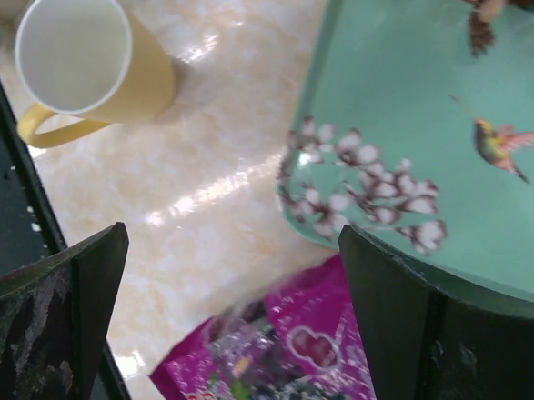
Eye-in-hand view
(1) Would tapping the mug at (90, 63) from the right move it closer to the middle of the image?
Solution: no
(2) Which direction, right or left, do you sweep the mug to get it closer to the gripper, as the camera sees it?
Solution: right
